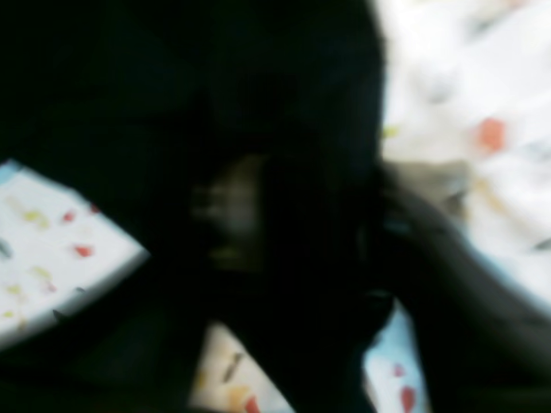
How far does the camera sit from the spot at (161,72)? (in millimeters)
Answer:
108
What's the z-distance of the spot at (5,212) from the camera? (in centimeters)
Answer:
16.8
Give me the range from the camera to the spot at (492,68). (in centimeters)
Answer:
8.2
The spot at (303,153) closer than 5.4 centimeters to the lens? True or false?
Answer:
False
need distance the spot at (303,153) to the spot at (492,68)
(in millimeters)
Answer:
58
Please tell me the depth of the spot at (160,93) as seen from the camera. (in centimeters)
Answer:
10.9
